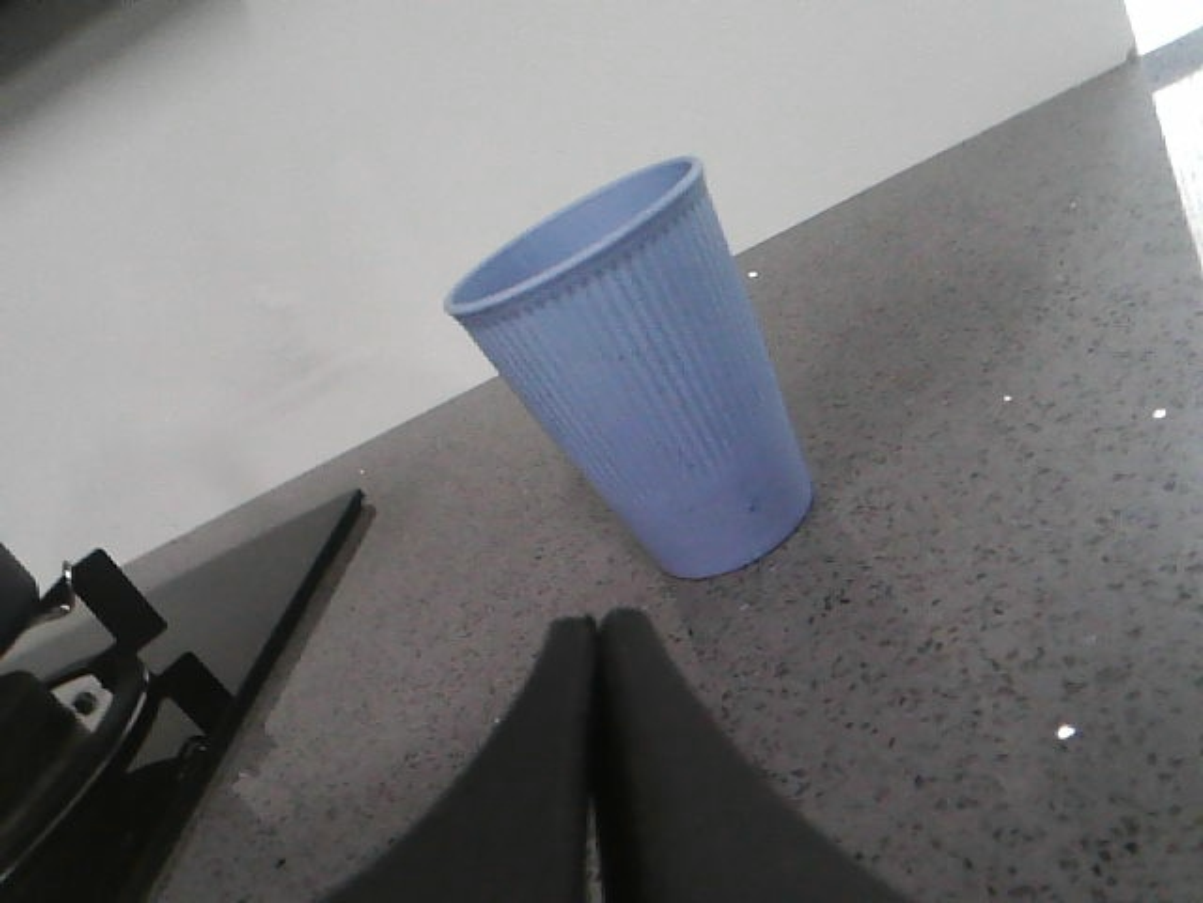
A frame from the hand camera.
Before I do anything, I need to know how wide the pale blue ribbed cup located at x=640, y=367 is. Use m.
0.065

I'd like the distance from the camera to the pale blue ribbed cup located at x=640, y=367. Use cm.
23.5

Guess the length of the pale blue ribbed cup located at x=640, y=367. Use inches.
4.8

